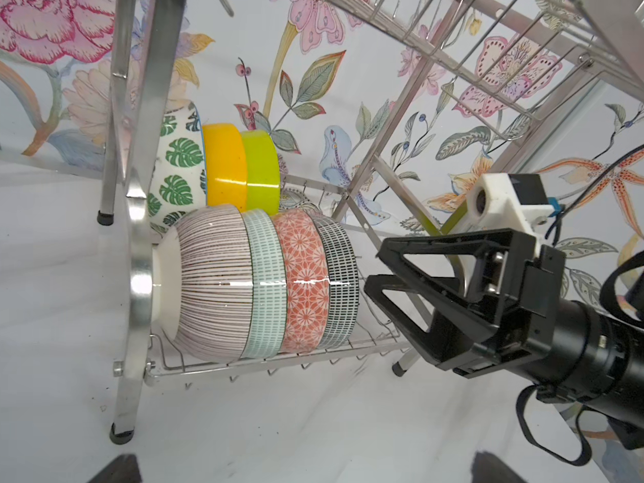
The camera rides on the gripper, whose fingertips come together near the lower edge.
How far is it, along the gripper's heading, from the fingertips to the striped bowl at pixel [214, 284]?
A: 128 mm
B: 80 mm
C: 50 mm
A
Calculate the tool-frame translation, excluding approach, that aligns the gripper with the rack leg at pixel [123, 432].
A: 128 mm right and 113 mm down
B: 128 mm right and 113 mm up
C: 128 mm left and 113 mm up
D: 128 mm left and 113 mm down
D
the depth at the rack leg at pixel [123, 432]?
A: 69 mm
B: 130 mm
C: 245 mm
C
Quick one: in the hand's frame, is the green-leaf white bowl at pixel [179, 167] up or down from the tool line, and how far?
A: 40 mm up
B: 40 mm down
A
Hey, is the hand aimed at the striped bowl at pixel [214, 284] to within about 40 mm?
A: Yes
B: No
B
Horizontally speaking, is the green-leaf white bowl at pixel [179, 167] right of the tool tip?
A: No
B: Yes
A
